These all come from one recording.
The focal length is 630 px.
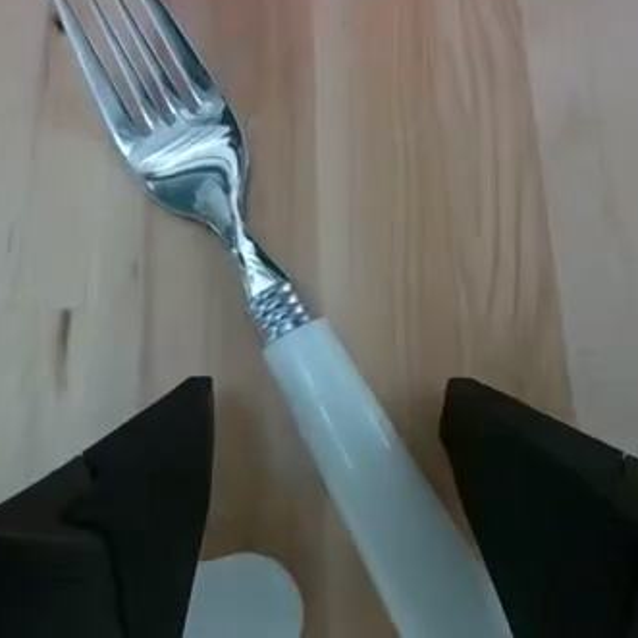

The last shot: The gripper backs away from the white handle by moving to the left.
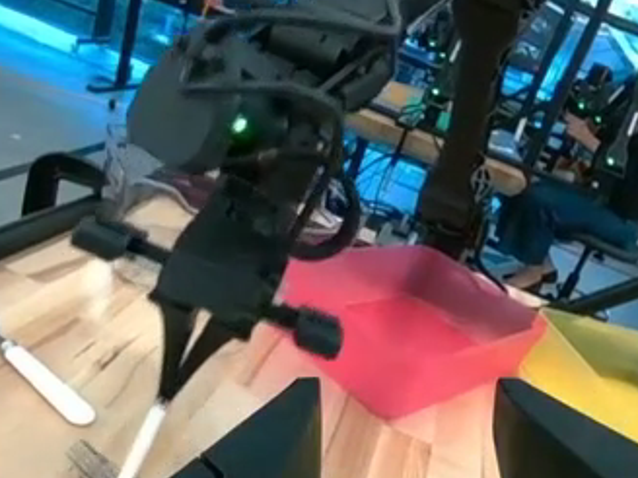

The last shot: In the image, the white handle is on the left.
